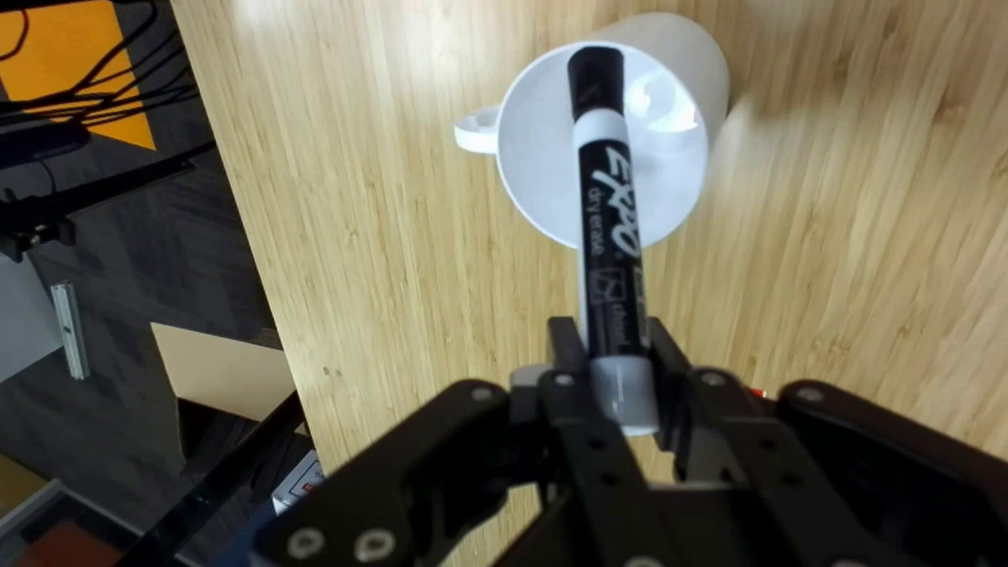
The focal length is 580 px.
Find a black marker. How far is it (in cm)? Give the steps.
Position in the image: (614, 316)
Opposite edges: (580, 243), (639, 238)
Apparent size = √((639 - 580)² + (243 - 238)²) = 59 px
Actual size ≈ 1.6 cm
Distance = focal length · actual size / apparent size = 580 · 1.6 / 59 = 15.7 cm
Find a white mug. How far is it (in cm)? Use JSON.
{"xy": [516, 131], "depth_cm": 20.1}
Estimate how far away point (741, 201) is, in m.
0.261
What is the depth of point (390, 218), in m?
0.354
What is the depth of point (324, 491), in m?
0.092
